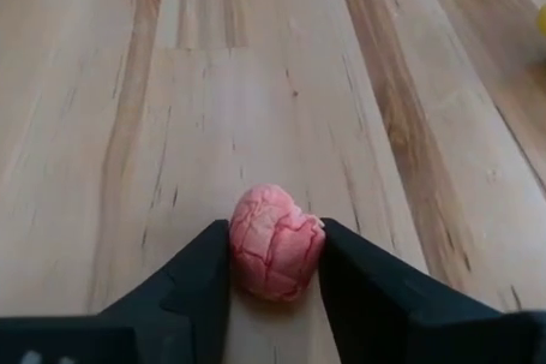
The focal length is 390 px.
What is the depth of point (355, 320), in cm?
7.8
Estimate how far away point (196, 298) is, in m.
0.064
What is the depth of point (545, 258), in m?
0.115
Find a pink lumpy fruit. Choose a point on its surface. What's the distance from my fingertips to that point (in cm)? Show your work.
Where the fingertips would meet: pixel (280, 238), depth ≈ 10.9 cm
Pink lumpy fruit: pixel (275, 233), depth ≈ 9.4 cm
Forward = object depth - fingertip depth = 9.4 - 10.9 = -1.5 cm
Right of the fingertips ≈ -0.3 cm
Down from the fingertips ≈ -0.4 cm
Total distance = √(forward² + right² + down²) = √((-1.5)² + (-0.3)² + (-0.4)²) = 1.6 cm
